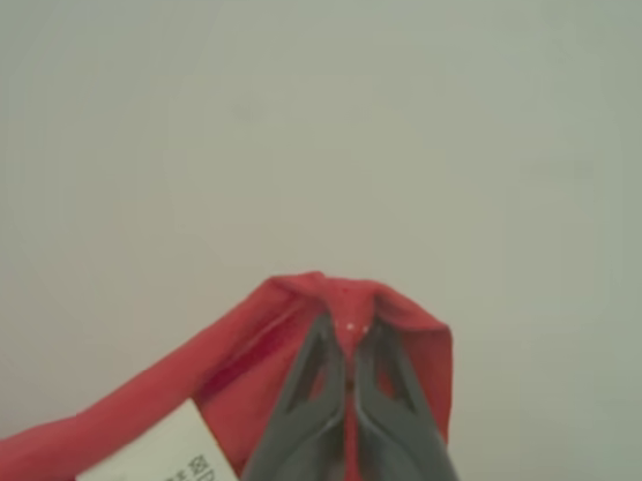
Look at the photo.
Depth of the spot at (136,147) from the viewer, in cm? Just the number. 30.9
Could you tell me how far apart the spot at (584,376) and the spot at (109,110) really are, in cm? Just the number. 26.4
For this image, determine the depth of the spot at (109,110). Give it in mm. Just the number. 314
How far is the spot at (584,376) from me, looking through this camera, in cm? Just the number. 20.2
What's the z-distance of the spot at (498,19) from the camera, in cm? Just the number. 23.6
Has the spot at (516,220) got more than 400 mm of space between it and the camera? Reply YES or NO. NO.
